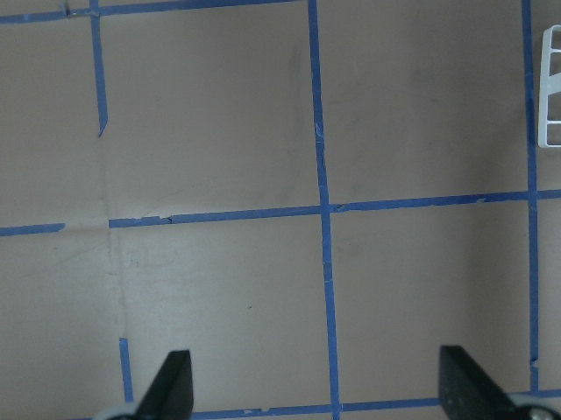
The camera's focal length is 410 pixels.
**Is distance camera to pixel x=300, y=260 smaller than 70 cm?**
yes

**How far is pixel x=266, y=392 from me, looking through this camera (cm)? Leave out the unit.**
48.7

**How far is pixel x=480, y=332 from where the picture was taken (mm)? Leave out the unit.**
479

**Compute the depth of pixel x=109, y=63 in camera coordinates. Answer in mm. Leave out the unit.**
460

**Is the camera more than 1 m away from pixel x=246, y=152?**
no

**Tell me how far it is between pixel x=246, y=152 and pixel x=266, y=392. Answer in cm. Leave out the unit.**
28.6

